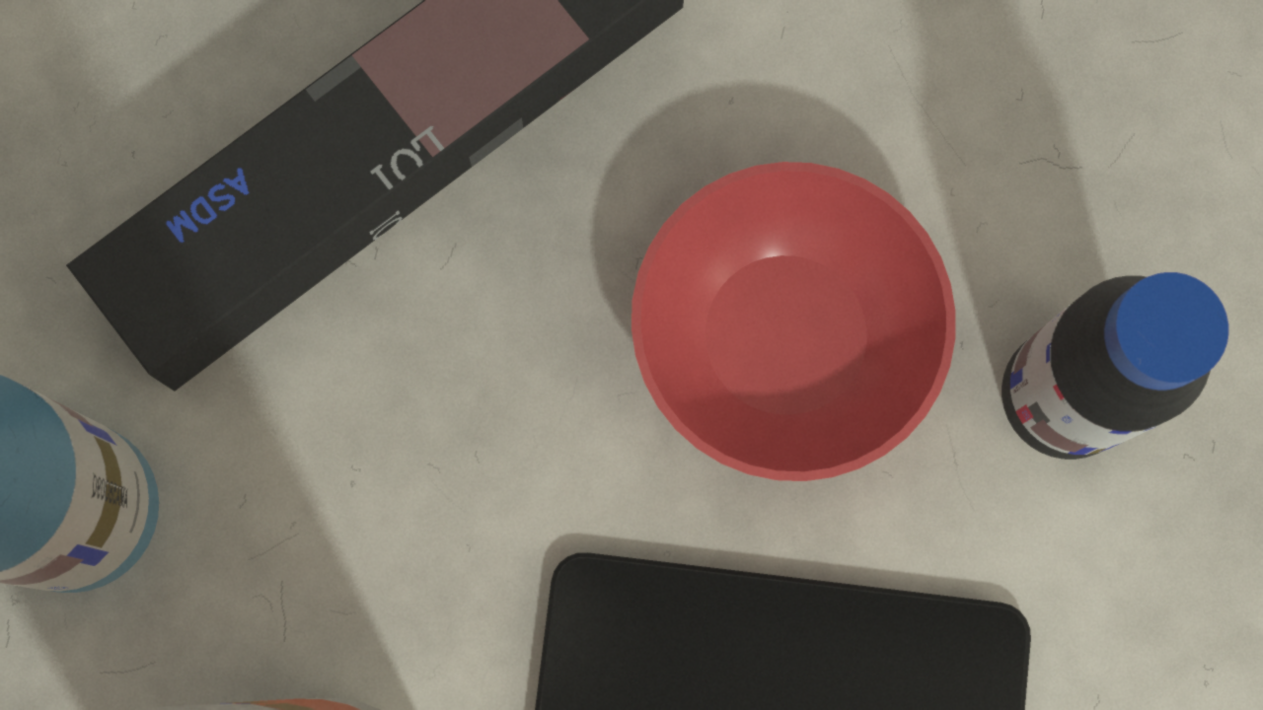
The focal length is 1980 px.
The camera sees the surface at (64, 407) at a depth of 56.9 cm.
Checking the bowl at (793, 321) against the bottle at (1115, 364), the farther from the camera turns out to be the bowl.
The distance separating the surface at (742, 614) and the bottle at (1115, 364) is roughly 15.4 cm.
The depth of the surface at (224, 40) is 66.5 cm.
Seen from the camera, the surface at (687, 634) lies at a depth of 62.6 cm.
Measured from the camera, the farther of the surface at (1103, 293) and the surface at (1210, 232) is the surface at (1210, 232).
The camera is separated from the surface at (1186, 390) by 54.9 cm.
